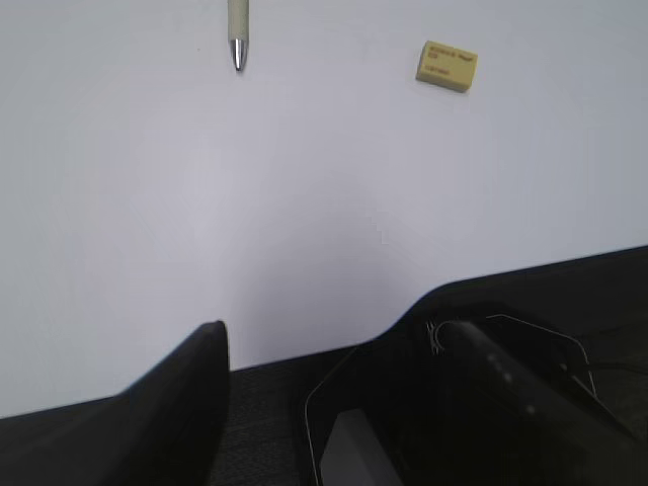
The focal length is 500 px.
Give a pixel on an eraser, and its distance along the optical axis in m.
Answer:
[446,65], 0.298 m

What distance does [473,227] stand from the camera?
29.6 cm

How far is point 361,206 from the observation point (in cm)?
29.2

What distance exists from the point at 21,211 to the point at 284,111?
154 mm

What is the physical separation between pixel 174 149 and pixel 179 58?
55 millimetres

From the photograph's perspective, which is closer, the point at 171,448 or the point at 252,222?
the point at 171,448

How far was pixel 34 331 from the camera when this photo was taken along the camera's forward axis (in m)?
0.265

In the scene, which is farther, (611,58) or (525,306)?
(525,306)

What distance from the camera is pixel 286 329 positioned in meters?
0.278

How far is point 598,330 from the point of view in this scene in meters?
1.122

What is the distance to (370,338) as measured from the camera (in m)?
0.282

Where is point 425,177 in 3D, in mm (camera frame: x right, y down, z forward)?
(61, -28, 298)

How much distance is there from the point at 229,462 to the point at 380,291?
0.888 m

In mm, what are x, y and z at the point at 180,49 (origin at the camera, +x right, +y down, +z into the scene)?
(-84, -103, 294)

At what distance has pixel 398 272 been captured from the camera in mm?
288

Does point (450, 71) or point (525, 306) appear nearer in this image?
point (450, 71)

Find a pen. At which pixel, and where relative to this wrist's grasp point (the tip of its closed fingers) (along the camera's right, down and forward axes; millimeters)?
(237, 30), offset (-53, -144, 170)

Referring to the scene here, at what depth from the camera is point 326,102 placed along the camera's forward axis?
29.8 centimetres

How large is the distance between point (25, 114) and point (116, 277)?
0.345 feet
